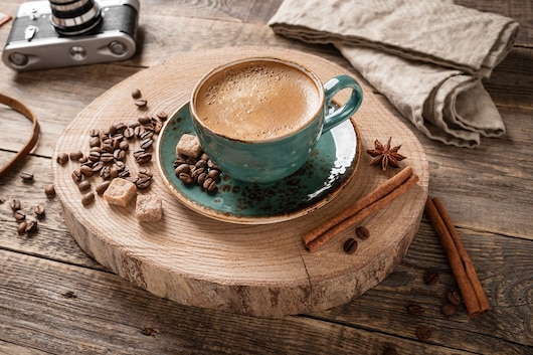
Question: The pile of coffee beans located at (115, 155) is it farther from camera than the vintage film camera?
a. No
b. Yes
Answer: a. No

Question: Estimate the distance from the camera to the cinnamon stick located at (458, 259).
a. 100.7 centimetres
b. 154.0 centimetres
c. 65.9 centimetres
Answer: c. 65.9 centimetres

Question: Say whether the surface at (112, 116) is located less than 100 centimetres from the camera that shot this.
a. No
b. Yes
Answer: b. Yes

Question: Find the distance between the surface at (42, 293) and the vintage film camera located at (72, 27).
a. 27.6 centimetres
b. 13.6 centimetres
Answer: a. 27.6 centimetres

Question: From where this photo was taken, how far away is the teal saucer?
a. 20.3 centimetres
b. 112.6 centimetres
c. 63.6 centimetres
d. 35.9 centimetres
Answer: c. 63.6 centimetres

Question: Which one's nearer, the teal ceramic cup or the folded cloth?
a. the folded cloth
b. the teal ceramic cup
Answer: b. the teal ceramic cup

